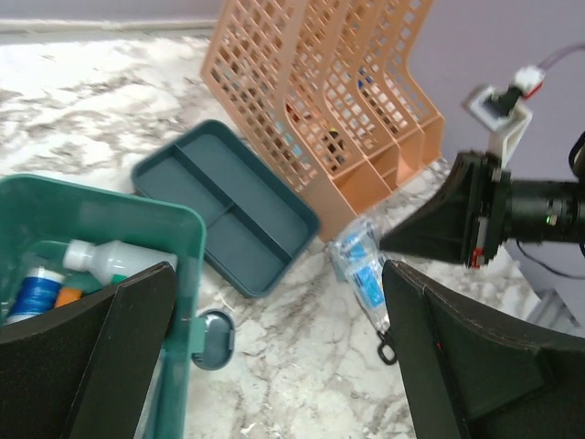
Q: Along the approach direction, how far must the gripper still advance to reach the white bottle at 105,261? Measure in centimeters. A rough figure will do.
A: 11
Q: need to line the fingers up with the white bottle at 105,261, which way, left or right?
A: left
